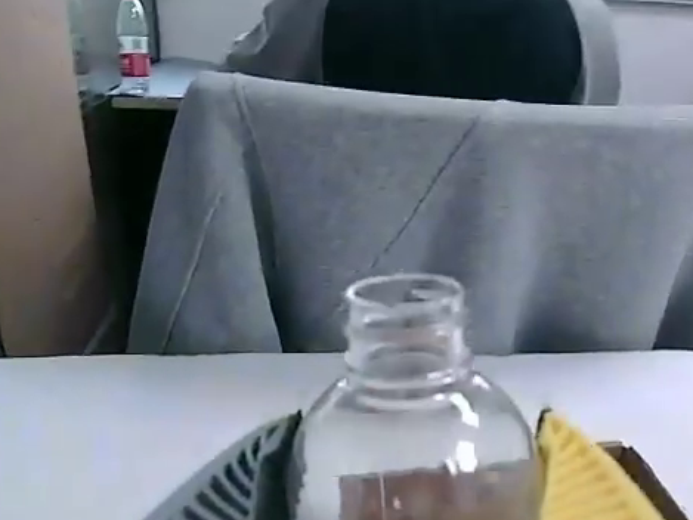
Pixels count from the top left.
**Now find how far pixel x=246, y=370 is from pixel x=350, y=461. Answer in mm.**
Somewhere around 357 millimetres.

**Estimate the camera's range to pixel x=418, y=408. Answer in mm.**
Roughly 102 millimetres.

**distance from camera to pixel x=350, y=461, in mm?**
About 101 millimetres.

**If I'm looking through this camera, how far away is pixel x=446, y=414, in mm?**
That's 102 millimetres.

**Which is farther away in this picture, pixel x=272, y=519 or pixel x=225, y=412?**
Pixel x=225, y=412, it's more distant.

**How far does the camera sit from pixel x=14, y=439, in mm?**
Roughly 393 millimetres from the viewpoint.

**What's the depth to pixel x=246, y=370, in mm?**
About 449 millimetres.

